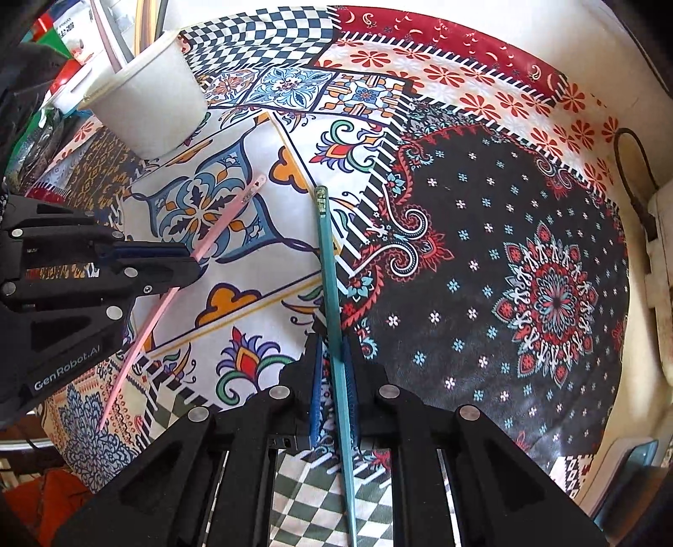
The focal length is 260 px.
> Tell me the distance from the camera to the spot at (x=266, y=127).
~16.6 centimeters
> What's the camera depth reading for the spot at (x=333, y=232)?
~14.2 centimeters
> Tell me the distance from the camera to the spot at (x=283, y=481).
~11.0 centimeters
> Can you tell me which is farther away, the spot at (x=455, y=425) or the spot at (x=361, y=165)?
the spot at (x=361, y=165)
